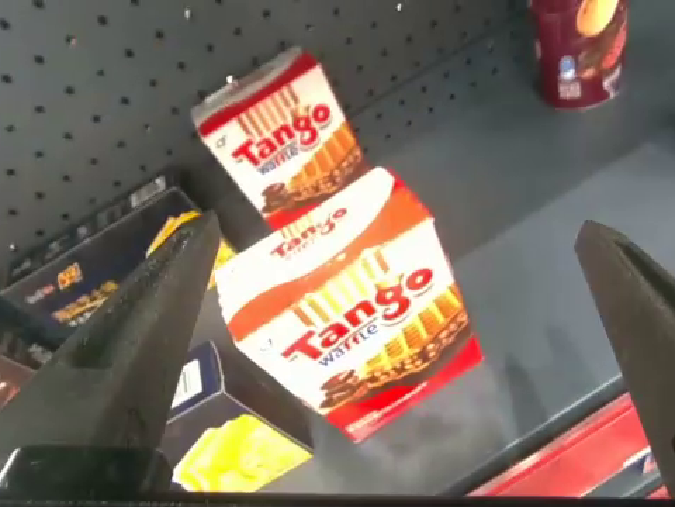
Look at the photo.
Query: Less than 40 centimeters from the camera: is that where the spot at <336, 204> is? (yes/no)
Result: Yes
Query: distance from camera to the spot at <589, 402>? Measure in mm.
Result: It's about 251 millimeters away.
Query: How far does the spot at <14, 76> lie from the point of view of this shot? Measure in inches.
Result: Depth: 12.5 inches.
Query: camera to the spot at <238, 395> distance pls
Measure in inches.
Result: About 9.1 inches.
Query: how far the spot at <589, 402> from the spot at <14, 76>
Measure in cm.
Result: Straight line: 41.5 centimeters.
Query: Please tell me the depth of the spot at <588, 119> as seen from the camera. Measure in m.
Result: Maybe 0.381 meters.
